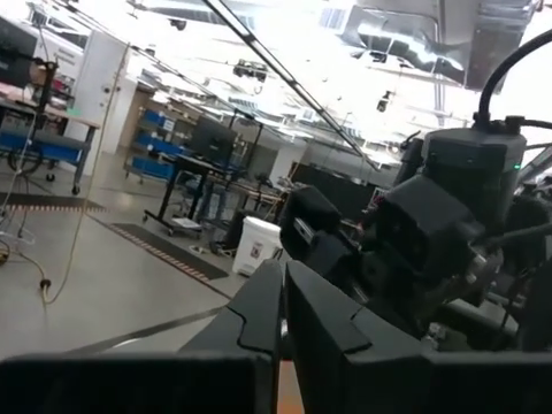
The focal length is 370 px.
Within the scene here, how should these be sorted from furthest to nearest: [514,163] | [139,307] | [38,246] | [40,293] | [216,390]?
[38,246] > [139,307] > [40,293] > [514,163] > [216,390]

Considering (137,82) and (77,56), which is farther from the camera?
(137,82)

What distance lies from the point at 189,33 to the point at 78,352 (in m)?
4.94

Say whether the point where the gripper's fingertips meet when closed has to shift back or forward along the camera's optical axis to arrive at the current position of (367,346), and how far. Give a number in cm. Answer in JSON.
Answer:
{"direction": "back", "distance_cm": 5.0}

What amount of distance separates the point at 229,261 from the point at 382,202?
4.09 meters

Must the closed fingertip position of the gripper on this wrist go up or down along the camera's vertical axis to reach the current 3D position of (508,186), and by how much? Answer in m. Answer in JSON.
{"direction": "up", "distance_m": 0.034}

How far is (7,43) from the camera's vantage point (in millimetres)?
2398

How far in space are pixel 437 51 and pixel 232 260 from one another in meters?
3.06

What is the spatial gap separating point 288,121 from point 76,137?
9.658ft

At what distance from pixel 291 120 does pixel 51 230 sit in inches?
144.54

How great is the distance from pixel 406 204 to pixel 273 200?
5.01 meters

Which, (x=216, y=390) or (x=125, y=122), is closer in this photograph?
(x=216, y=390)

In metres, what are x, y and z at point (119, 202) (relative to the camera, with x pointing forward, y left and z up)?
(4.960, 2.157, 0.055)

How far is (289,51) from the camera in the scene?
14.925ft

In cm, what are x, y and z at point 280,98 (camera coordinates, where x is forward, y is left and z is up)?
(561.4, -4.8, 162.7)

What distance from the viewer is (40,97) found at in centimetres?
267.5

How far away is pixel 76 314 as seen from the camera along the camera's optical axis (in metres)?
2.09

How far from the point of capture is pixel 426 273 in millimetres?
232

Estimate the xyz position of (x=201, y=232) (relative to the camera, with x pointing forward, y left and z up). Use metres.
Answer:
(4.848, 0.983, -0.341)

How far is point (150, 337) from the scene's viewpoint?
7.107 ft

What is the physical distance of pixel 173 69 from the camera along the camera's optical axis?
5591mm

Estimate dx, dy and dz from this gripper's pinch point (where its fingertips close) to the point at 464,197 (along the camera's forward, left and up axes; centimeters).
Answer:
(16.2, -13.0, 2.7)

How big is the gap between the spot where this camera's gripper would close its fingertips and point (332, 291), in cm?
2.8

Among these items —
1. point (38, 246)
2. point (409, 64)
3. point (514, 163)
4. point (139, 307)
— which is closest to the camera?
point (514, 163)

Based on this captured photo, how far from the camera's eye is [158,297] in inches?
107.63

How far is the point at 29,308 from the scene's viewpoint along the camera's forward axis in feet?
6.43

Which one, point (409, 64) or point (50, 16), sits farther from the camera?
point (50, 16)
